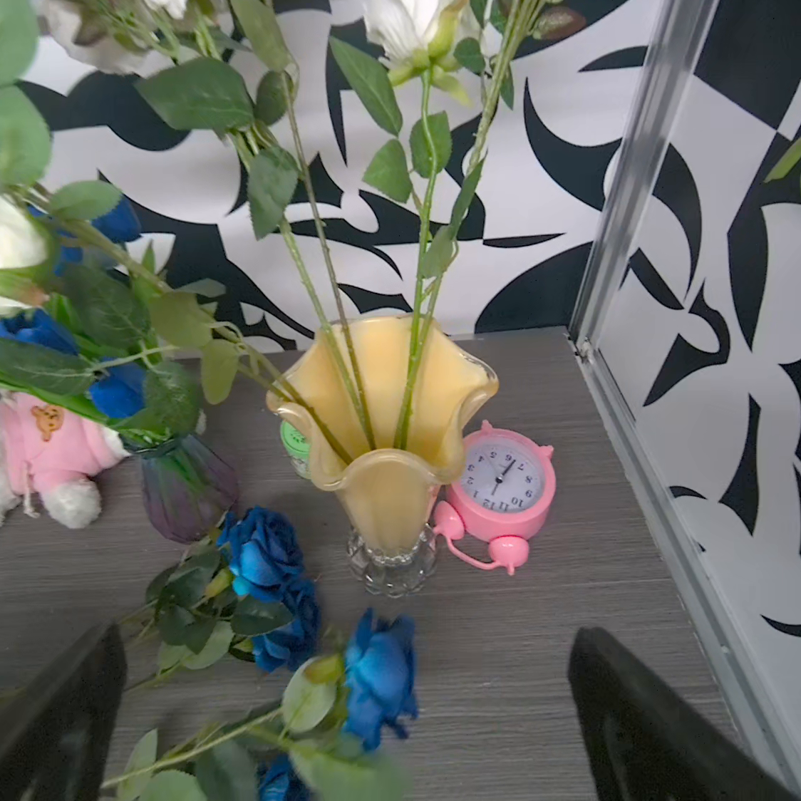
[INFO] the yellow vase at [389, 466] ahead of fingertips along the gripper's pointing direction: 16.3 centimeters
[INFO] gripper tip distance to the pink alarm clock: 41.0 centimeters
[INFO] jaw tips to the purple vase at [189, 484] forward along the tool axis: 28.9 centimeters
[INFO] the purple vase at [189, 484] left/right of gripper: left
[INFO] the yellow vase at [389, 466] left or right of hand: right
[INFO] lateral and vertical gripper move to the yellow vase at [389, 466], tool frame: right 1.1 centimeters, down 7.9 centimeters
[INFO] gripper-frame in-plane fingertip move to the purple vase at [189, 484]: left 16.6 centimeters, down 19.2 centimeters
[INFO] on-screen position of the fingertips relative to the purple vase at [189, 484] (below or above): below
